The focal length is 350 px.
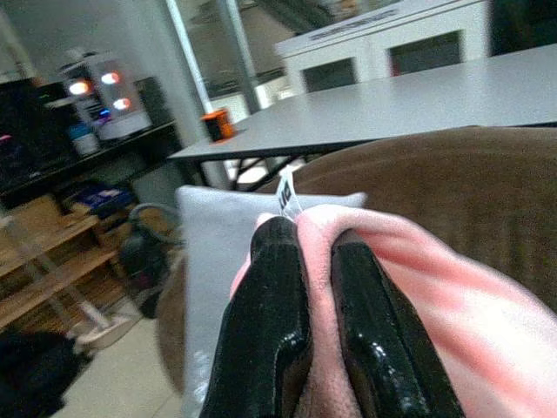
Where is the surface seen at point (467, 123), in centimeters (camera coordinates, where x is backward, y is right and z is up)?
(-59.7, 32.0, 14.1)

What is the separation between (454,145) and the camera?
515 millimetres

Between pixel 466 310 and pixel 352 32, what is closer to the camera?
pixel 466 310

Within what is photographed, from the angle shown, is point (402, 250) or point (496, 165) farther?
point (496, 165)

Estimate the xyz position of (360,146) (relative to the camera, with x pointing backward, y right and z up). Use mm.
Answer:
(-625, 144, 105)

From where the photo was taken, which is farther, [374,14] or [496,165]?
[374,14]

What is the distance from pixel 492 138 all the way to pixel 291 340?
539 mm

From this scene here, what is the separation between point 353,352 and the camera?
0.197 feet

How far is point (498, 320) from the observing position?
10.7 centimetres

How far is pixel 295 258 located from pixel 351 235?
0.02 meters

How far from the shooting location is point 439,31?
104.8 cm

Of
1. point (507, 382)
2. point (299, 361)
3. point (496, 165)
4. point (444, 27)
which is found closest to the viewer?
point (299, 361)

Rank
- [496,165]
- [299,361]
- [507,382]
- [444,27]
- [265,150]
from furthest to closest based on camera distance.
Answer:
[444,27], [265,150], [496,165], [507,382], [299,361]

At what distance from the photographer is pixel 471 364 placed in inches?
3.91

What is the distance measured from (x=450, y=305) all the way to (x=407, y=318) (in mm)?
57

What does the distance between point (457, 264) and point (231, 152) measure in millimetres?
837

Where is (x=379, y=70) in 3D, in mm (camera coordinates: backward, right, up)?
(-1199, 342, 464)

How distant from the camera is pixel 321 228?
0.279ft

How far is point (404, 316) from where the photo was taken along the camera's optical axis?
0.209 ft

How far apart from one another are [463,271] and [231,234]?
379mm

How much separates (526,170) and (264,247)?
490 millimetres

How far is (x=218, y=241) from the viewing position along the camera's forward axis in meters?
0.48

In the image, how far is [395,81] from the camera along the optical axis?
1083 millimetres
